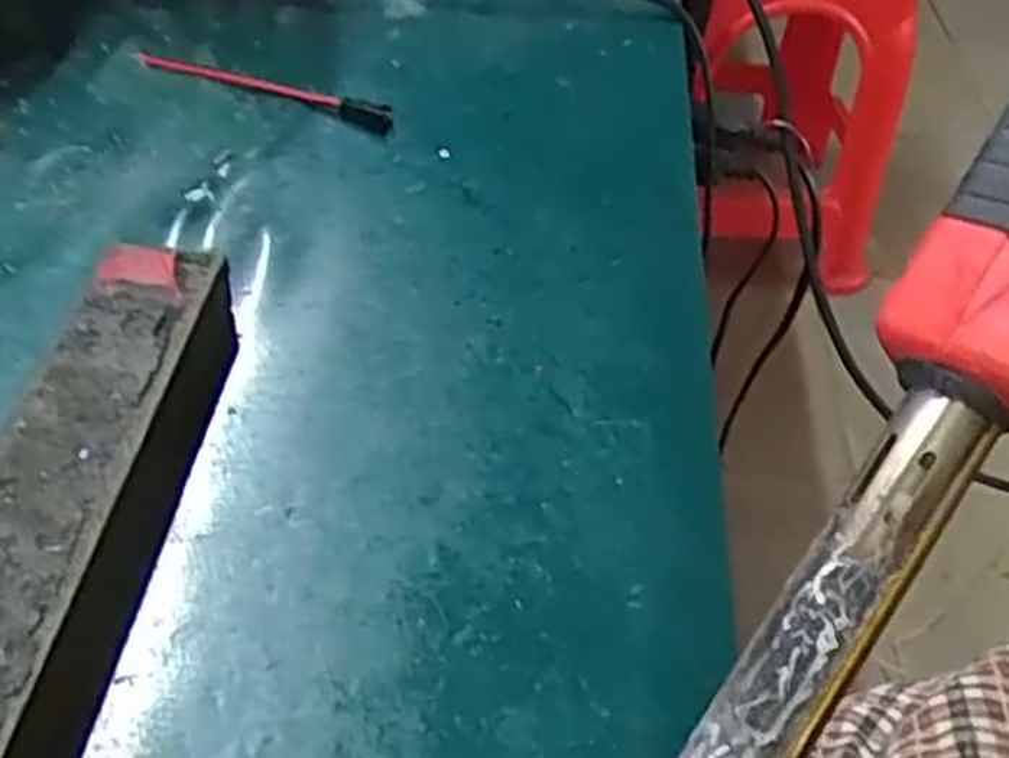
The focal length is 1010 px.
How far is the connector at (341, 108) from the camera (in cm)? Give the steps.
Opposite edges: (144, 64), (394, 119)
Physical size: about 9.1 cm
Size in pixels = sqrt((394 - 144)^2 + (119 - 64)^2) = 256 px
Distance from the camera = focal length * physical size / size in pixels = 1010 * 9.1 / 256 = 35.9 cm
